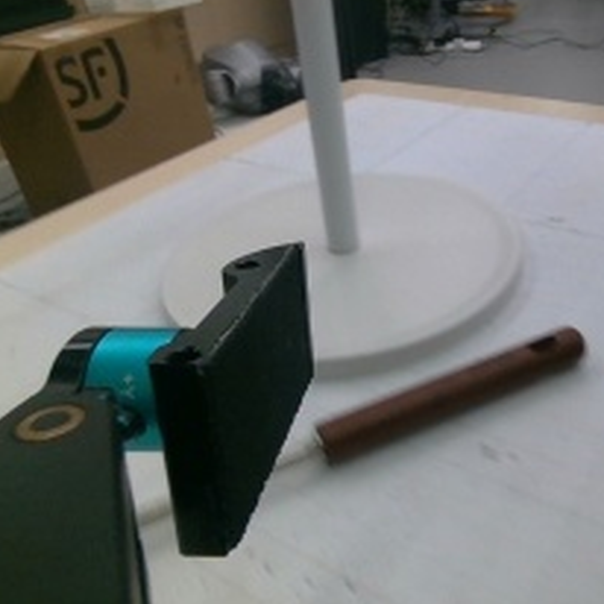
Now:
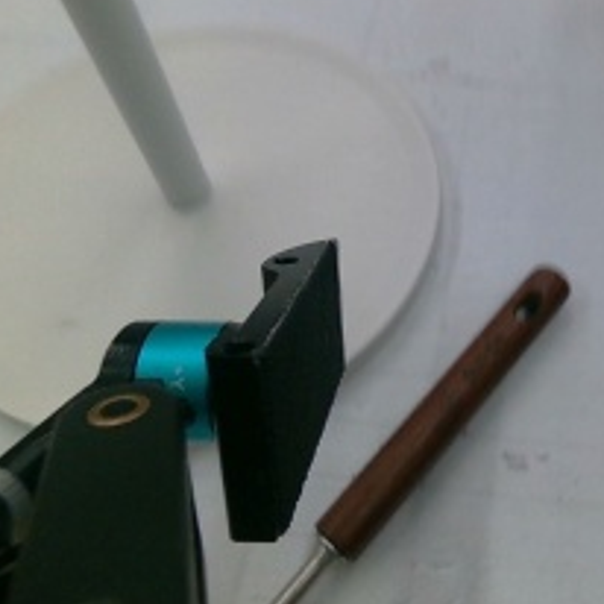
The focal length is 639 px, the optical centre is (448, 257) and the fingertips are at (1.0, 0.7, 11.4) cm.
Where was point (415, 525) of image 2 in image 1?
[391, 467]
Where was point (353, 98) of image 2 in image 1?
[479, 220]
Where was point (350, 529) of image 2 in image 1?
[339, 431]
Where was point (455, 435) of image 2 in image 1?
[449, 419]
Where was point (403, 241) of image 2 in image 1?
[469, 297]
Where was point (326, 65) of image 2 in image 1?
[470, 202]
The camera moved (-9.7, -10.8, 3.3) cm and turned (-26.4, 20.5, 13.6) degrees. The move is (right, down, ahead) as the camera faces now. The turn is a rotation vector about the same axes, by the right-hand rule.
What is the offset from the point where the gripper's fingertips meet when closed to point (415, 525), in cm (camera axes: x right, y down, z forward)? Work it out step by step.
Same point in image 1: (391, 467)
Lens distortion: small
Without the rotation = (391, 467) rotated by (26.4, -20.5, -13.6) degrees = (169, 206)
Parallax in y = 206 - 525 = -319 px
Pixels from centre = 206 - 257 = -51 px
Depth = (focal length * move down - pixels from centre * move ahead) / parallax = (639 * (-10.8) - (-51) * 3.3) / (-319) = (-6901.2 - (-168.3)) / (-319) = -6732.9 / (-319) = 21.1 cm
Right of the camera = (x - centre x) * depth / focal length = (415 - 448) * 21.1 / 639 = -1.1 cm
Down from the camera = (y - centre y) * depth / focal length = (525 - 257) * 21.1 / 639 = 8.8 cm
Offset = (right, down, depth) - fingertips = (-1.1, 8.8, 21.1) - (1.0, 0.7, 11.4) = (-2.1, 8.1, 9.7) cm
Between the fingers? no
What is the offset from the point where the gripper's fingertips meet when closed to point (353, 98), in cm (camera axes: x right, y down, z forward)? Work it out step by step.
Same point in image 1: (479, 220)
Lens distortion: small
Without the rotation = (479, 220) rotated by (26.4, -20.5, -13.6) degrees = (175, -97)
Parallax in y = -97 - 98 = -195 px
Pixels from centre = -97 - 257 = -354 px
Depth = (focal length * move down - pixels from centre * move ahead) / parallax = (639 * (-10.8) - (-354) * 3.3) / (-195) = (-6901.2 - (-1168.2)) / (-195) = -5733 / (-195) = 29.4 cm
Right of the camera = (x - centre x) * depth / focal length = (353 - 448) * 29.4 / 639 = -4.4 cm
Down from the camera = (y - centre y) * depth / focal length = (98 - 257) * 29.4 / 639 = -7.3 cm
Offset = (right, down, depth) - fingertips = (-4.4, -7.3, 29.4) - (1.0, 0.7, 11.4) = (-5.4, -8.0, 18.0) cm
Between the fingers? no
